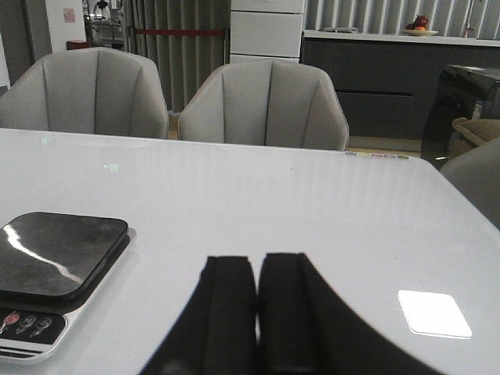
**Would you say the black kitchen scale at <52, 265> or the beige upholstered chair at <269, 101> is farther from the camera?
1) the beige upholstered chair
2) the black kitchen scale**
1

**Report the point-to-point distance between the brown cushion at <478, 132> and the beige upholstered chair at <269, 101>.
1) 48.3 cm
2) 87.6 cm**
2

